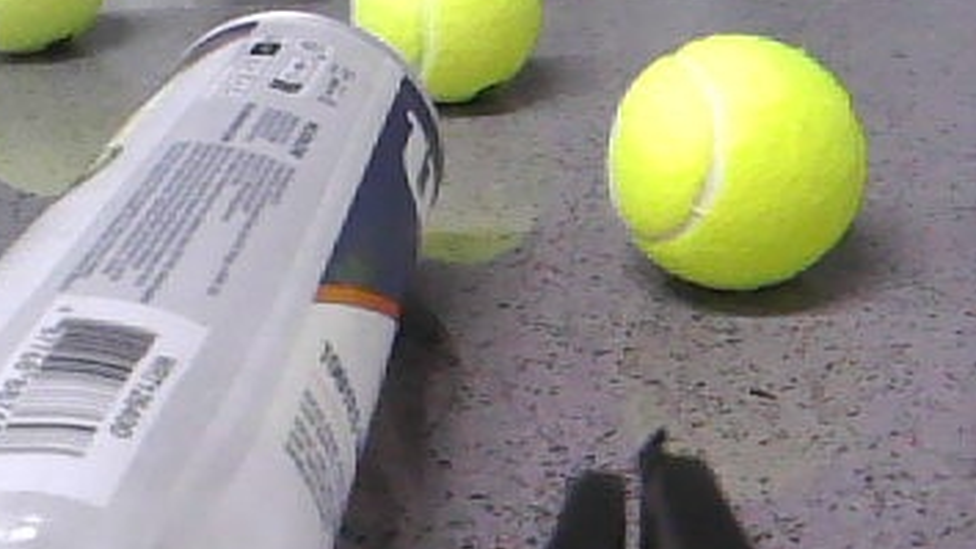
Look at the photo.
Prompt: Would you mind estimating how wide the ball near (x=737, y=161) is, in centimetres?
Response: I'd say 6.6 cm.

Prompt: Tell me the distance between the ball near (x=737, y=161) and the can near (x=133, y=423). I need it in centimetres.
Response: They're about 17.5 cm apart.

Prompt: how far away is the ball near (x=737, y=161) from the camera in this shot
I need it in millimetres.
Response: That's 328 mm.

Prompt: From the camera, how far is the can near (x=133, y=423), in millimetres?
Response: Its depth is about 187 mm.

